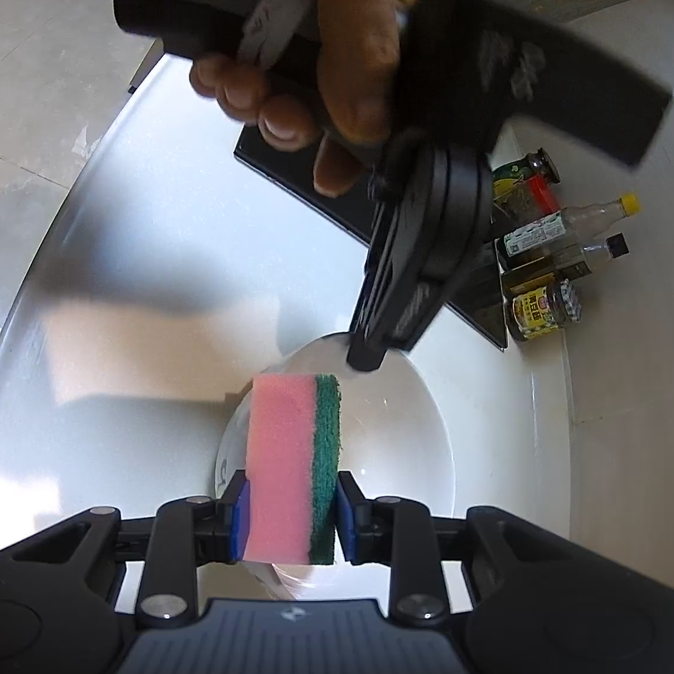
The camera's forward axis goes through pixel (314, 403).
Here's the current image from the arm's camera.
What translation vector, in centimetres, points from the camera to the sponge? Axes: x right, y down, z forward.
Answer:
[-0.2, 1.9, 13.1]
